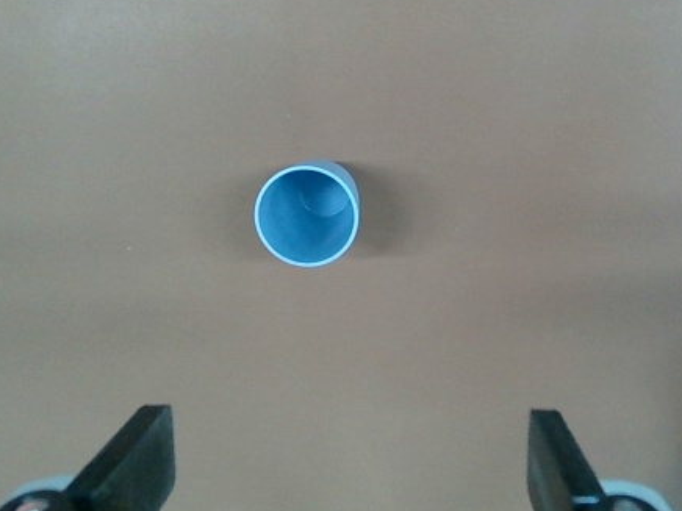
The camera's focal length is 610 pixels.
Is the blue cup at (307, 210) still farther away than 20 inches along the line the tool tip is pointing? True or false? false
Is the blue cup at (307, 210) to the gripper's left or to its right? left
